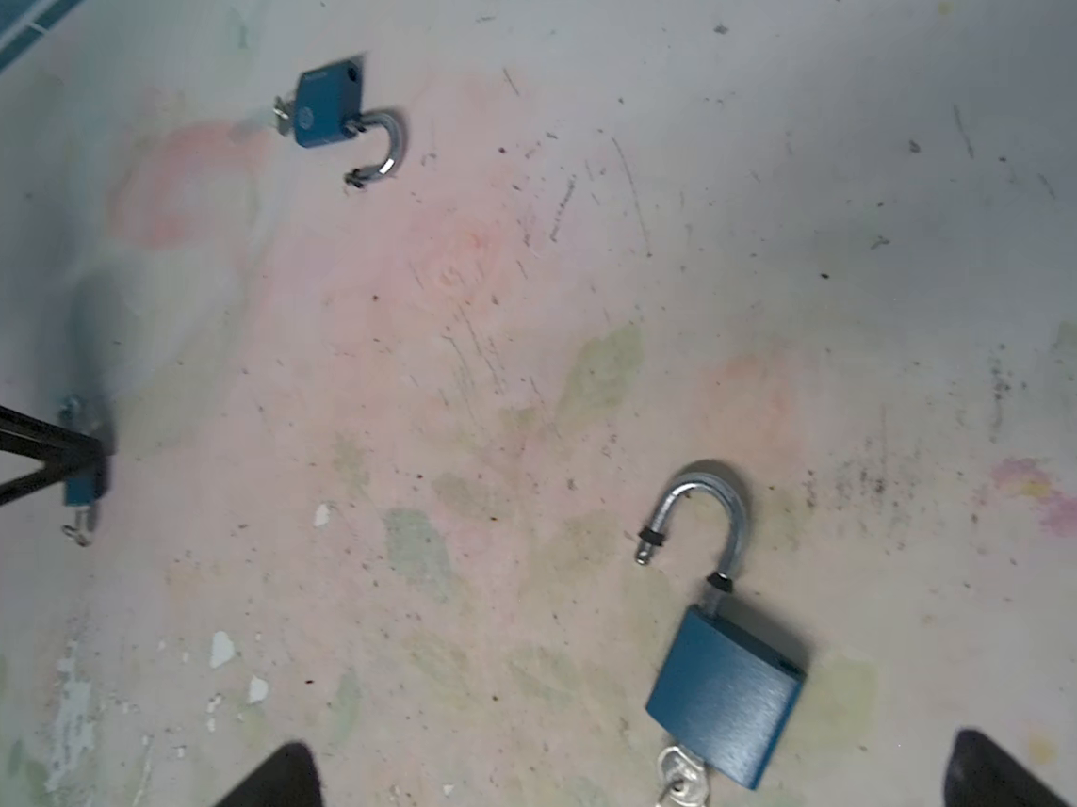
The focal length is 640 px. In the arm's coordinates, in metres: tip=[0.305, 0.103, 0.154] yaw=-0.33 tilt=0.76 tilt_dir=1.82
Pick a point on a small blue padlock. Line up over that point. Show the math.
Small blue padlock: at (729, 684)
Spot straight below the gripper: (809, 621)
Gap right in the image ~ -0.024 m
Gap up in the image ~ -0.018 m
Image right, in the arm's axes = (cos(yaw), sin(yaw)) = (cos(-0.33), sin(-0.33)) = (0.946, -0.324)
Image up, in the arm's axes = (-sin(yaw), cos(yaw)) = (0.324, 0.946)
Move = gap right * image right + gap up * image up = -0.024 * (0.946, -0.324) + (-0.018) * (0.324, 0.946) = (-0.029, -0.009) m
Target = tip + move = (0.305, 0.103) + (-0.029, -0.009) = (0.276, 0.094) m
Length of the move = sqrt((-0.029)**2 + (-0.009)**2) = 0.030 m
Lined up before moving (within 0.02 m)? 0.030 >= 0.02, so no
